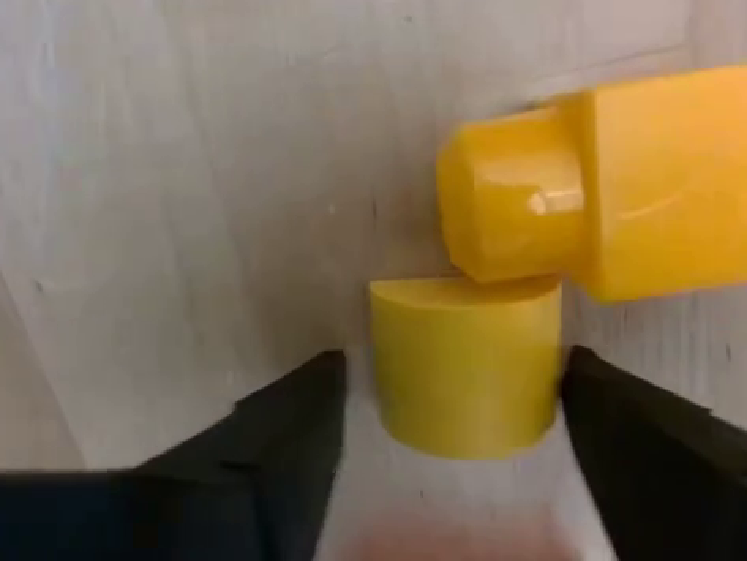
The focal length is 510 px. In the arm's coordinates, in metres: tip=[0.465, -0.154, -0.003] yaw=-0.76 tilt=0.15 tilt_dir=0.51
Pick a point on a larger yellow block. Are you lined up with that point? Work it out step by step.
Larger yellow block: pixel (711, 168)
Where the gripper would land: (462, 366)
Gap right in the picture ≈ 0.027 m
Gap up in the picture ≈ 0.041 m
Picture right, in the arm's axes = (cos(yaw), sin(yaw)) = (cos(-0.76), sin(-0.76)) = (0.725, -0.689)
Picture up, in the arm's axes = (-sin(yaw), cos(yaw)) = (0.689, 0.725)
Move = gap right × picture right + gap up × picture up = 0.027 × (0.725, -0.689) + 0.041 × (0.689, 0.725) = (0.048, 0.011) m
New position = tip + move = (0.465, -0.154) + (0.048, 0.011) = (0.513, -0.143) m
Length of the move = √(0.048² + 0.011²) = 0.049 m
Lined up (within 0.02 m)? 0.049 ≥ 0.02, so no
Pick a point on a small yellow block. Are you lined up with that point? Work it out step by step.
Small yellow block: pixel (461, 372)
Where the gripper would land: (462, 366)
Gap right in the picture ≈ -0.003 m
Gap up in the picture ≈ 0.009 m
Picture right, in the arm's axes = (cos(yaw), sin(yaw)) = (cos(-0.76), sin(-0.76)) = (0.725, -0.689)
Picture up, in the arm's axes = (-sin(yaw), cos(yaw)) = (0.689, 0.725)
Move = gap right × picture right + gap up × picture up = -0.003 × (0.725, -0.689) + 0.009 × (0.689, 0.725) = (0.004, 0.009) m
New position = tip + move = (0.465, -0.154) + (0.004, 0.009) = (0.469, -0.145) m
Length of the move = √(0.004² + 0.009²) = 0.010 m
Lined up (within 0.02 m)? 0.010 < 0.02, so yes
